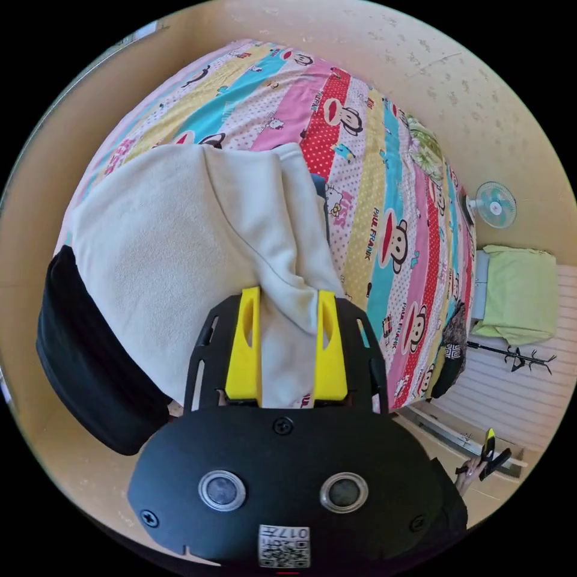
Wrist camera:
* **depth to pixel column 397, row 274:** 0.477 metres.
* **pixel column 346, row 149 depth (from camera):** 0.370 metres.
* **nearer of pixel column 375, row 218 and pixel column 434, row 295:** Pixel column 375, row 218.
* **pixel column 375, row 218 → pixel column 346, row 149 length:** 0.223 metres.
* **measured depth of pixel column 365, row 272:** 0.423 metres.
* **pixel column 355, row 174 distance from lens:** 0.389 metres.
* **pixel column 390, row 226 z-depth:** 0.446 metres.
